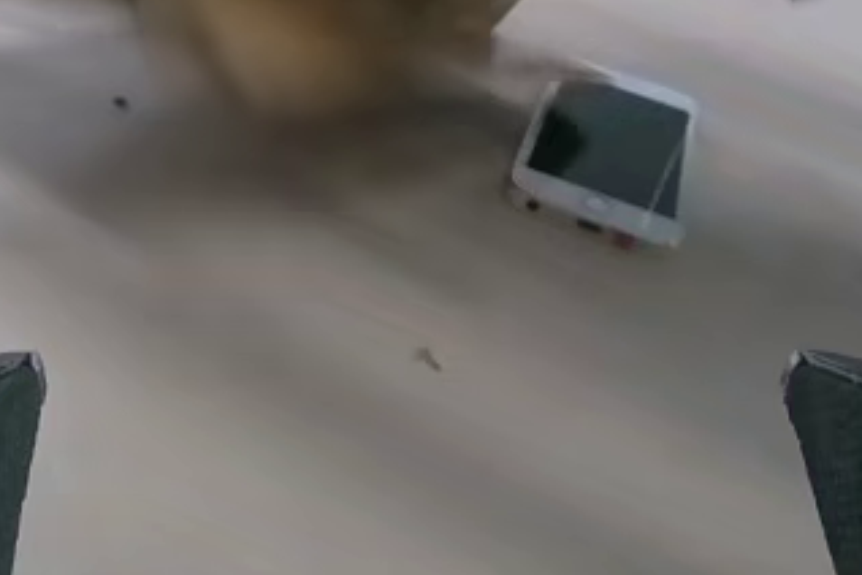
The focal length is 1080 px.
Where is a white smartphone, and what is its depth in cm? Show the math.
Pixel: (603, 150)
Opposite edges: (527, 132), (682, 174)
Size in pixels = sqrt((682 - 527)^2 + (174 - 132)^2) = 161 px
Actual size: about 5.3 cm
Depth = focal length * actual size / size in pixels = 1080 * 5.3 / 161 = 35.6 cm
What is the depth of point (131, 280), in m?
0.262
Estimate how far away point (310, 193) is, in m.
0.310
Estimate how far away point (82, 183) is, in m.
0.288
